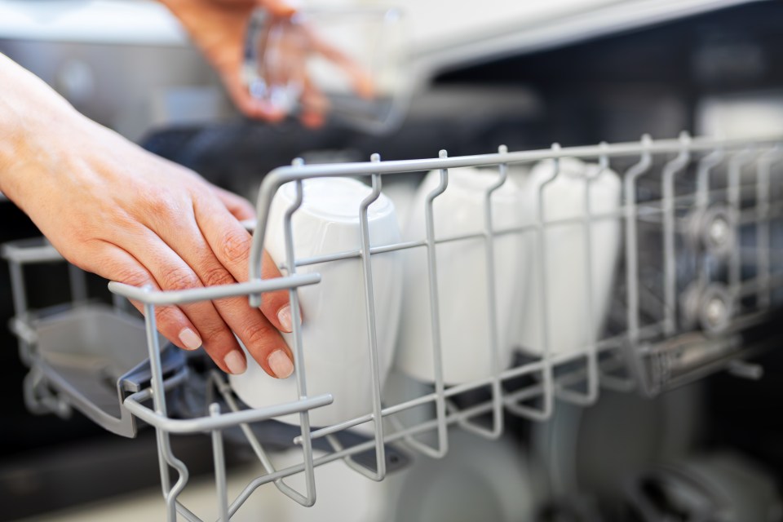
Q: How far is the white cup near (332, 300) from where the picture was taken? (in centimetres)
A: About 39 centimetres
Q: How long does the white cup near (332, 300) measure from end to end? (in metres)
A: About 0.10 metres
